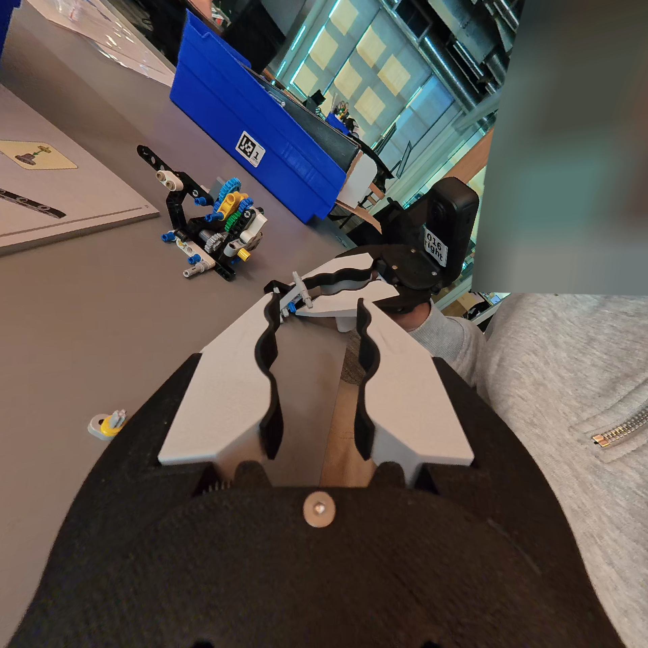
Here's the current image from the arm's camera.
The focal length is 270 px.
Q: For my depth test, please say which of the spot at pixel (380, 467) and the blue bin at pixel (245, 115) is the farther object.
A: The blue bin at pixel (245, 115)
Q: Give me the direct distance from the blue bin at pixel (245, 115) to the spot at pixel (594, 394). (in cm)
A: 50.8 centimetres
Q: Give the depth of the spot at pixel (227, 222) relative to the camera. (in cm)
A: 21.4 centimetres
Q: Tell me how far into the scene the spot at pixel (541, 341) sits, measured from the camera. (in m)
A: 0.241 metres
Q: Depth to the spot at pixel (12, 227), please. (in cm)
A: 13.3 centimetres
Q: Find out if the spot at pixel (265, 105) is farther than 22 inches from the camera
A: No
